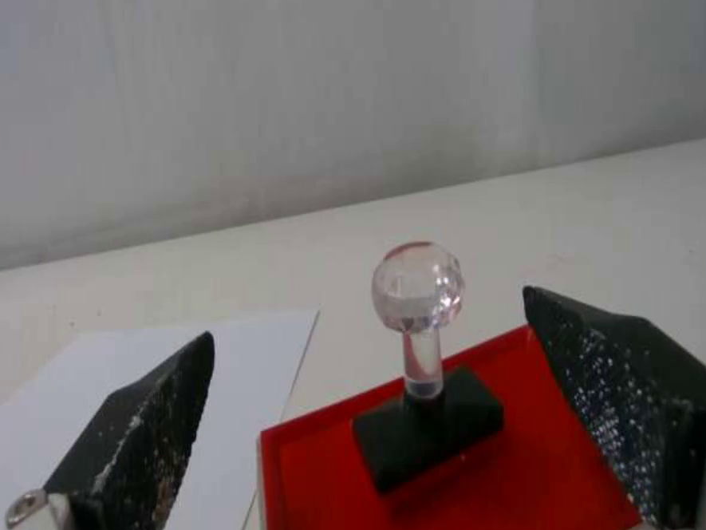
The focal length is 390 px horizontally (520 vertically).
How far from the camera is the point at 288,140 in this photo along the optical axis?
469 millimetres

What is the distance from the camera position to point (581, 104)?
0.438 metres

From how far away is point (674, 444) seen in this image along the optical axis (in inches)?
3.08

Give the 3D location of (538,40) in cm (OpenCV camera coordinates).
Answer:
(19.9, -18.1, 41.6)

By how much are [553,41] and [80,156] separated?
57.7 cm

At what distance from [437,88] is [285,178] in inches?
7.81

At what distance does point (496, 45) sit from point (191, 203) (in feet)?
1.294

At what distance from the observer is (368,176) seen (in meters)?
0.477

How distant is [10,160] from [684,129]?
83.7cm

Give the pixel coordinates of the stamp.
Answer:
[420, 369]

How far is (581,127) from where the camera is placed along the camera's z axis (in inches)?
17.59

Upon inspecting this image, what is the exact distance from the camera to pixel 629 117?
0.443m

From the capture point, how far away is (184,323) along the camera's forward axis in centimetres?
33.5

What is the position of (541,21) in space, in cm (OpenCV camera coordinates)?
(19.9, -19.4, 40.9)

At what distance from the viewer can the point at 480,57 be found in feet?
1.395
